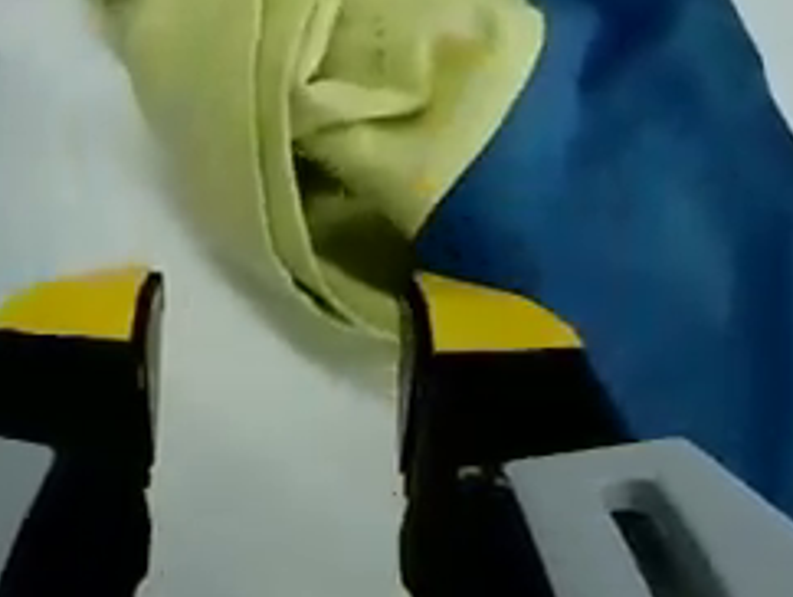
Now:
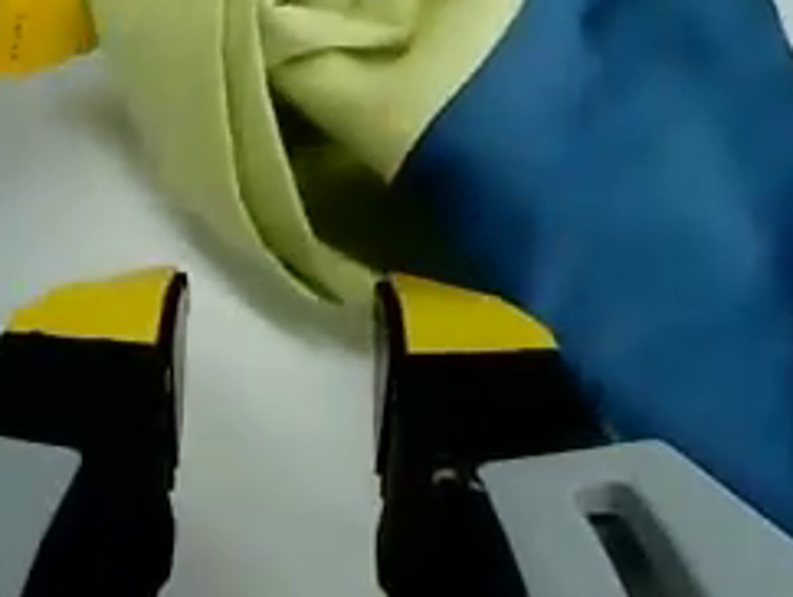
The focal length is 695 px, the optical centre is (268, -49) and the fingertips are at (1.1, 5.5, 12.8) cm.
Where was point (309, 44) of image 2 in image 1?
[337, 116]
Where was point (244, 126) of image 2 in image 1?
[274, 190]
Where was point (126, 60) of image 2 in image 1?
[160, 111]
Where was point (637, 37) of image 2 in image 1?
[634, 96]
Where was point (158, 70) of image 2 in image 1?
[191, 125]
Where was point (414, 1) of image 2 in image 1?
[431, 69]
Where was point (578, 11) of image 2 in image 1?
[578, 68]
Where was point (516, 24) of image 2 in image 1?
[524, 93]
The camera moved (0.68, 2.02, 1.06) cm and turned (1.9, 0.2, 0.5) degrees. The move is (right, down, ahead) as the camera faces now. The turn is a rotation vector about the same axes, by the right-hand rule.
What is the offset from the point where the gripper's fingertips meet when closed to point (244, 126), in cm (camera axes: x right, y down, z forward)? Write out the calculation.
In image 1: (274, 190)
Lens distortion: small
Without the rotation = (274, 190) rotated by (-1.9, -0.2, -0.5) degrees = (274, 216)
Shift in y = 216 - 126 = 90 px
Pixels from centre = 216 - (-49) = 265 px
Depth = (focal length * move down - pixels from centre * move ahead) / shift = (695 * 2.02 - 265 * 1.06) / 90 = (1403.9 - 280.9) / 90 = 1123 / 90 = 12.5 cm
Right of the camera = (x - centre x) * depth / focal length = (244 - 268) * 12.5 / 695 = -0.4 cm
Down from the camera = (y - centre y) * depth / focal length = (126 - (-49)) * 12.5 / 695 = 3.1 cm
From the fingertips = (right, down, depth) - fingertips = (-0.4, 3.1, 12.5) - (1.1, 5.5, 12.8) = (-1.5, -2.4, -0.3) cm
Is that point where the fingertips would close? no
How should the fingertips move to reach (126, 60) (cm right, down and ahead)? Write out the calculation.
In image 1: (160, 111)
Lens distortion: small
Without the rotation = (160, 111) rotated by (-1.9, -0.2, -0.5) degrees = (158, 137)
Shift in y = 137 - 60 = 77 px
Pixels from centre = 137 - (-49) = 186 px
Depth = (focal length * move down - pixels from centre * move ahead) / shift = (695 * 2.02 - 186 * 1.06) / 77 = (1403.9 - 197.16) / 77 = 1206.74 / 77 = 15.7 cm
Right of the camera = (x - centre x) * depth / focal length = (126 - 268) * 15.7 / 695 = -3.2 cm
Down from the camera = (y - centre y) * depth / focal length = (60 - (-49)) * 15.7 / 695 = 2.5 cm
From the fingertips = (right, down, depth) - fingertips = (-3.2, 2.5, 15.7) - (1.1, 5.5, 12.8) = (-4.3, -3.0, 2.9) cm
Is that point where the fingertips would close? no
